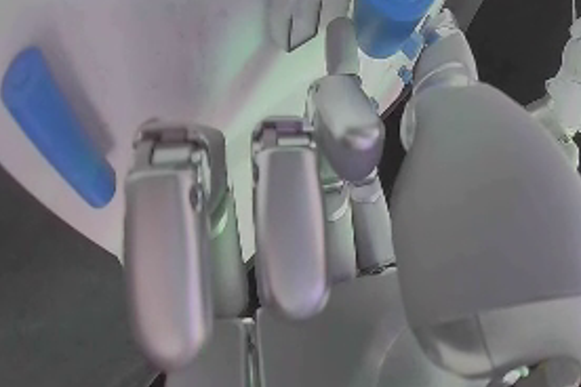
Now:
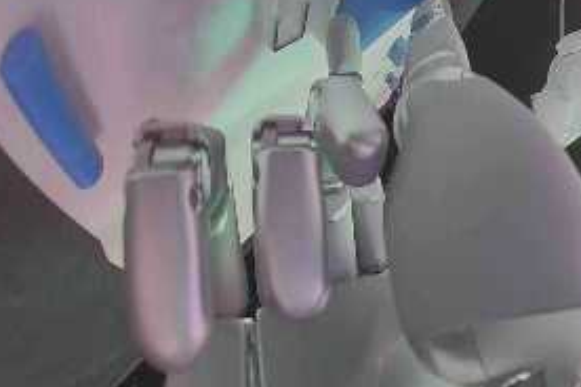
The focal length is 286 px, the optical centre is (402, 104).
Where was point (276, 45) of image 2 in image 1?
[290, 44]
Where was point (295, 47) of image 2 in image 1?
[310, 46]
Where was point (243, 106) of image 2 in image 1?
[258, 109]
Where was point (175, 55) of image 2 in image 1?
[187, 63]
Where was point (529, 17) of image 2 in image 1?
[540, 1]
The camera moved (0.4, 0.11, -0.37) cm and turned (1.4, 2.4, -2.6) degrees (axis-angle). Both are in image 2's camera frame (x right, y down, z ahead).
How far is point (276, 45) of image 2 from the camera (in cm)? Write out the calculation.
In image 1: (290, 44)
Lens distortion: too large to triangulate
Depth by eye ≈ 12.4 cm
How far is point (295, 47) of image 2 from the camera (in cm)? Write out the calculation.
In image 1: (310, 46)
Lens distortion: too large to triangulate
Depth by eye ≈ 15.9 cm
